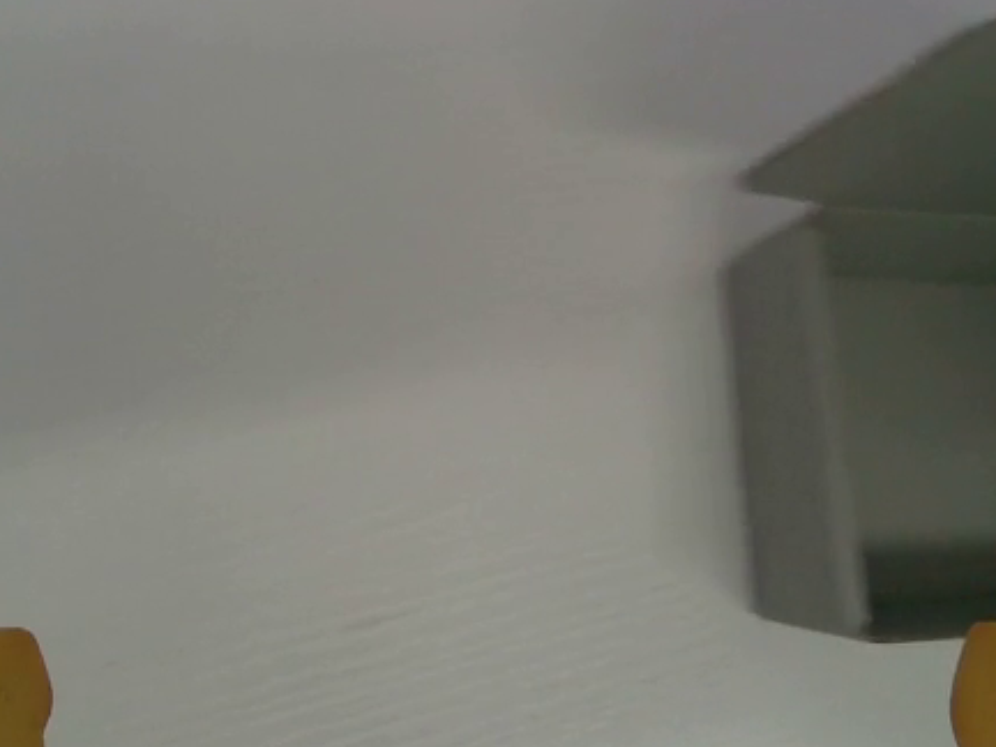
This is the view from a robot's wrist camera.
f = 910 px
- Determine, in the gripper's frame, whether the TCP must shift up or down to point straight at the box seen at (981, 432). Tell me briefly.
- It's down in the gripper's frame.
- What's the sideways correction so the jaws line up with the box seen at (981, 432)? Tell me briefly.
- Just about 16.0 cm to the right.
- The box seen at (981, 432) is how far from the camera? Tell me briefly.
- 28.7 cm from the camera.
